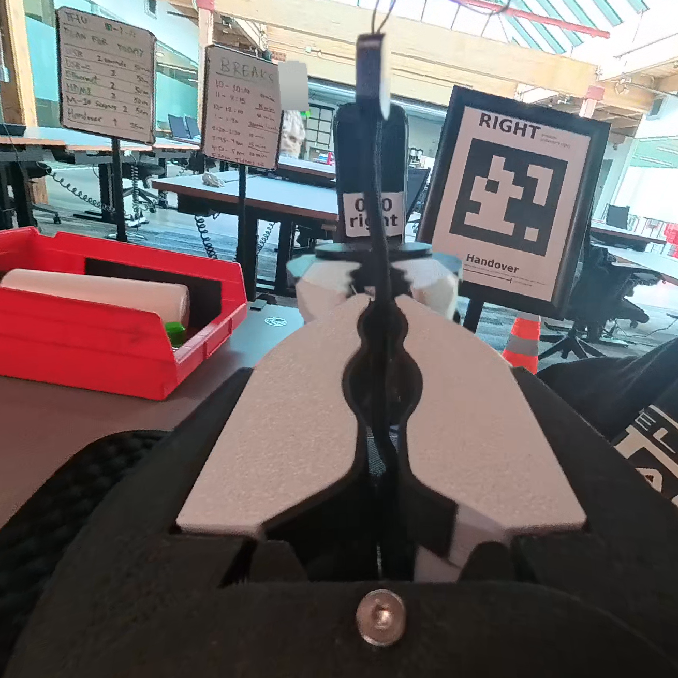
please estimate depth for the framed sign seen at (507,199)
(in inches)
23.6
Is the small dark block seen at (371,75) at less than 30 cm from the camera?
Yes
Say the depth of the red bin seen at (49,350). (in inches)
17.1
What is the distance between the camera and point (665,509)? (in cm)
6.0
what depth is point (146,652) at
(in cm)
5.0
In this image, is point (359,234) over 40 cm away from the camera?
No
